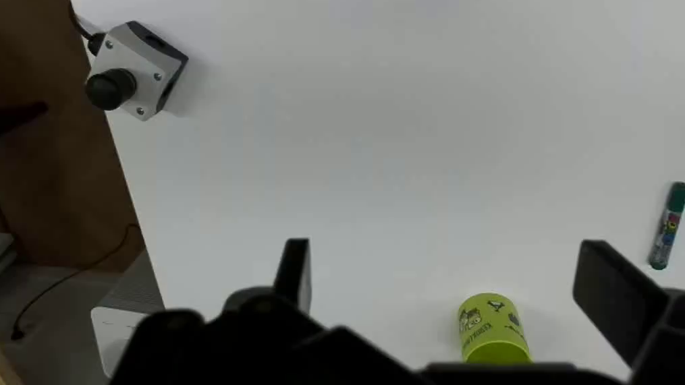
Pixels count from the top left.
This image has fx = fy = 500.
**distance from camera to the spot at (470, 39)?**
About 54.2 cm.

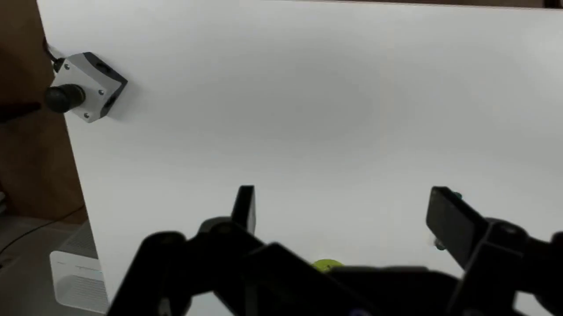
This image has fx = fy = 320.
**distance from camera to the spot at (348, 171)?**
About 58.1 cm.

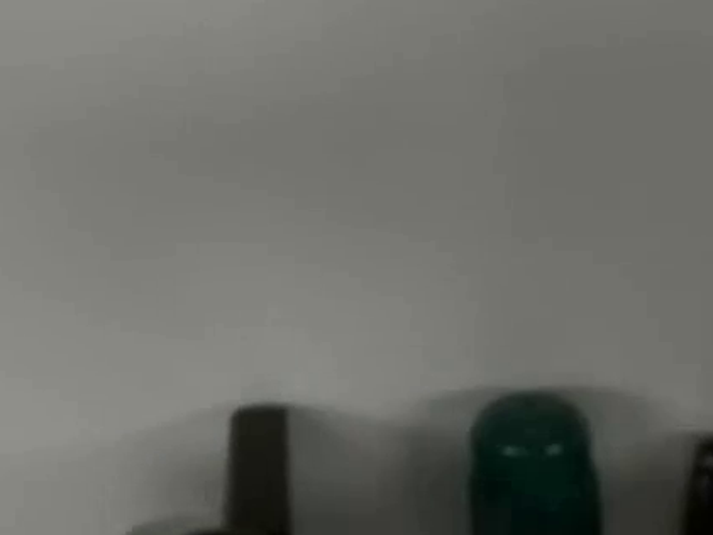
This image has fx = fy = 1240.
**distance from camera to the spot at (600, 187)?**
About 15.9 cm.

